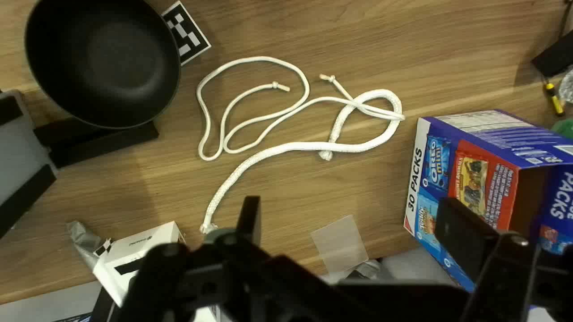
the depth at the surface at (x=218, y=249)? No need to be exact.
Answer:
~111 mm
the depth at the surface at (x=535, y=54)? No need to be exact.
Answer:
~585 mm
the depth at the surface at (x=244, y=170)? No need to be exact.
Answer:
~559 mm
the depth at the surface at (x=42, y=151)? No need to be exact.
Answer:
~476 mm
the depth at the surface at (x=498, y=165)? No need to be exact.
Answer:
~436 mm
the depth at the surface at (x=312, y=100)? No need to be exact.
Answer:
~535 mm
